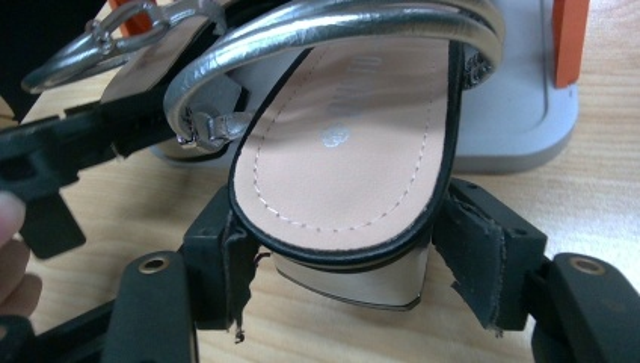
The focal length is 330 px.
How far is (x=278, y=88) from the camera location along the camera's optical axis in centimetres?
10.3

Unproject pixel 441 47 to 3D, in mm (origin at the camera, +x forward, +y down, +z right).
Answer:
(94, -39, 36)

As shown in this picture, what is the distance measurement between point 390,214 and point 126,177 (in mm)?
231

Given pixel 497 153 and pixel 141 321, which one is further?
pixel 497 153

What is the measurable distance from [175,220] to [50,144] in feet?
0.321

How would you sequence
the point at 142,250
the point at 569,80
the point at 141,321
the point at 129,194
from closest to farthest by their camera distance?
the point at 141,321
the point at 569,80
the point at 142,250
the point at 129,194

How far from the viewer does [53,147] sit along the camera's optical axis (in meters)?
0.106

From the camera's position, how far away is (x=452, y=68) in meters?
0.088

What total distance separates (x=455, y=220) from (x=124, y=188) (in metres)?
0.230

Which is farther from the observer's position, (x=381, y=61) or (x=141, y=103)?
(x=141, y=103)

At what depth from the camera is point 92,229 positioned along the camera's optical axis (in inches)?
8.96

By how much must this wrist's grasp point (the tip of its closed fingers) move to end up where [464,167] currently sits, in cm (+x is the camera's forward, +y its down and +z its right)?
(2.2, -1.4, 5.1)

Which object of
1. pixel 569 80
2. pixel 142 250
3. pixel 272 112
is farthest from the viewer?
pixel 142 250

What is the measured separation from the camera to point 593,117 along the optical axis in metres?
0.126

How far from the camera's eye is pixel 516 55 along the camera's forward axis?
14.0 centimetres

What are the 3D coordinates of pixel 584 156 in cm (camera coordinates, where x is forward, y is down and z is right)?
(12.1, -1.0, 9.9)

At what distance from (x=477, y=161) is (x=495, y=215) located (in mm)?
62

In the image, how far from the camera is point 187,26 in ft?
0.524

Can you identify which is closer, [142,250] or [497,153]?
[497,153]

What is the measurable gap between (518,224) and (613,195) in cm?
7.3

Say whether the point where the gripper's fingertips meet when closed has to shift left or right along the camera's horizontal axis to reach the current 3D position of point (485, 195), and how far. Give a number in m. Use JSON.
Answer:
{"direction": "right", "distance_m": 0.033}

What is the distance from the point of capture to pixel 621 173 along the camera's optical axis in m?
0.114

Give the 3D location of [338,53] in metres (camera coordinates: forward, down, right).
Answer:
(0.107, -0.042, 0.007)

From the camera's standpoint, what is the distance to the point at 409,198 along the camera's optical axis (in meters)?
0.070

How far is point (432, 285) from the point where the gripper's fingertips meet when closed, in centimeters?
4.7

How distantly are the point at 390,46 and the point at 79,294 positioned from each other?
22.9 cm

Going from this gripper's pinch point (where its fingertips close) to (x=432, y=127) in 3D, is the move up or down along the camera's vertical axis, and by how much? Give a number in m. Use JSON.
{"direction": "up", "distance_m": 0.021}
